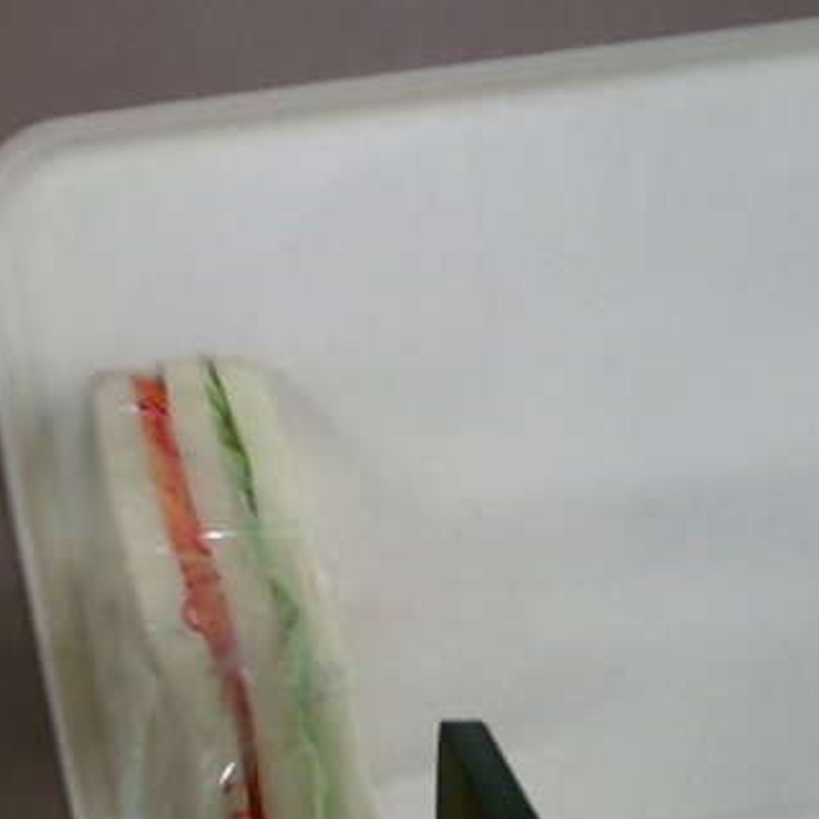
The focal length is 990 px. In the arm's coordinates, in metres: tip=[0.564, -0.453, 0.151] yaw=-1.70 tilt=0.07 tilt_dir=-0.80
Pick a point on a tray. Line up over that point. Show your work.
Tray: pixel (687, 419)
Going straight down, the gripper lands at: (219, 566)
Gap right in the picture ≈ 0.145 m
Gap up in the picture ≈ 0.032 m
Picture right, in the arm's axes = (cos(yaw), sin(yaw)) = (cos(-1.70), sin(-1.70)) = (-0.129, -0.992)
Picture up, in the arm's axes = (-sin(yaw), cos(yaw)) = (0.992, -0.129)
Move = gap right × picture right + gap up × picture up = 0.145 × (-0.129, -0.992) + 0.032 × (0.992, -0.129) = (0.013, -0.148) m
New position = tip + move = (0.564, -0.453) + (0.013, -0.148) = (0.577, -0.601) m
Length of the move = √(0.013² + (-0.148)²) = 0.149 m
Already lined up (within 0.02 m)? 0.149 ≥ 0.02, so no
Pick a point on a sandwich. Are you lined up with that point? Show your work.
Sandwich: pixel (223, 649)
Going straight down, the gripper lands at: (219, 566)
Gap right in the picture ≈ 0.001 m
Gap up in the picture ≈ -0.017 m
Picture right, in the arm's axes = (cos(yaw), sin(yaw)) = (cos(-1.70), sin(-1.70)) = (-0.129, -0.992)
Picture up, in the arm's axes = (-sin(yaw), cos(yaw)) = (0.992, -0.129)
Move = gap right × picture right + gap up × picture up = 0.001 × (-0.129, -0.992) + (-0.017) × (0.992, -0.129) = (-0.017, 0.001) m
New position = tip + move = (0.564, -0.453) + (-0.017, 0.001) = (0.547, -0.452) m
Length of the move = √((-0.017)² + 0.001²) = 0.017 m
Lined up (within 0.02 m)? 0.017 < 0.02, so yes
